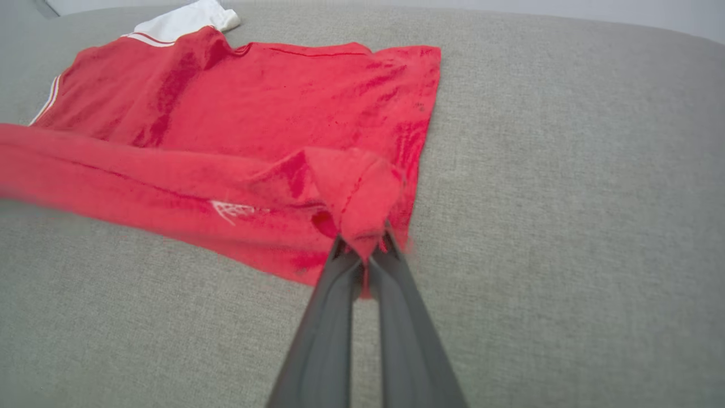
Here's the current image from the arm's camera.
Input: If I'm looking through this camera, how far away is pixel (641, 259) (millimeters)?
Output: 168 mm.
Input: i need the depth for pixel (544, 151)
(Unit: millimeters)
Output: 206 mm.
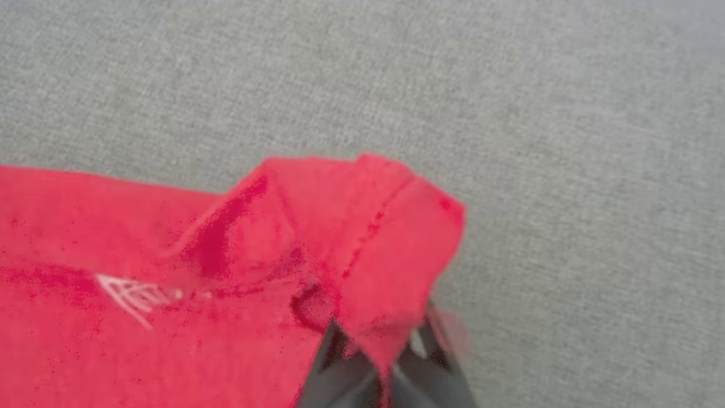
Input: If I'm looking through this camera, how far away is pixel (505, 1) (millimeters)?
Output: 242 mm.
Input: i need the depth for pixel (383, 102)
(Unit: millimeters)
Output: 216 mm.
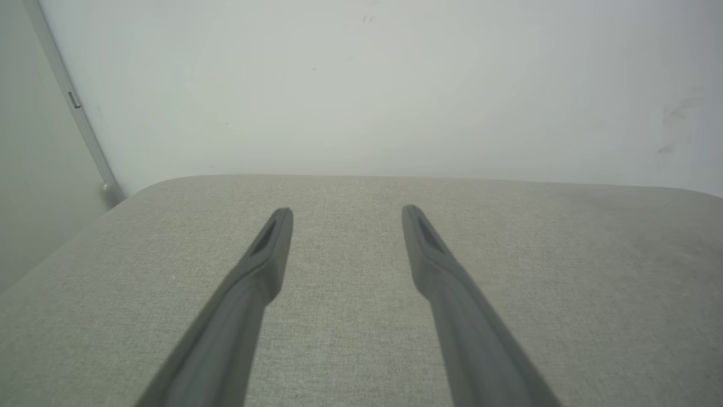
Input: If I'm looking through this camera, how far away is pixel (419, 55) (millimeters)?
Output: 561 mm.
Input: i need the depth for pixel (211, 325)
(Unit: millimeters)
Output: 60 mm.
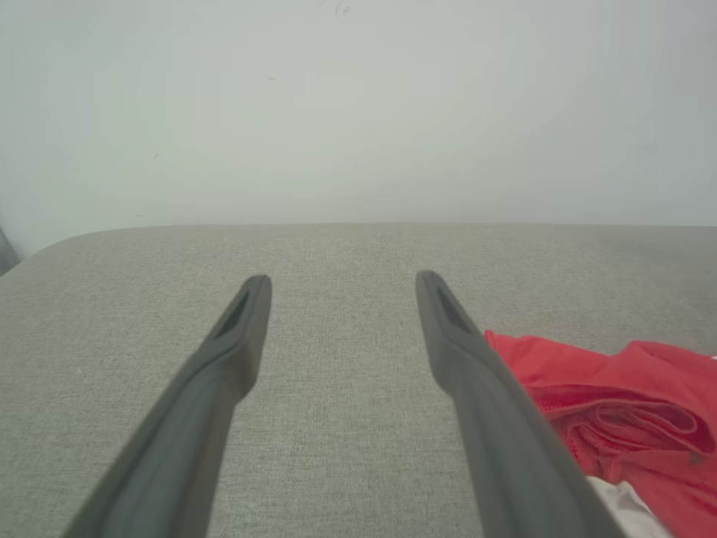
Input: If I'm looking through this camera, how far away is pixel (547, 243) (millimeters)?
Output: 438 mm.
Input: i need the depth for pixel (484, 71)
(Unit: millimeters)
Output: 550 mm.
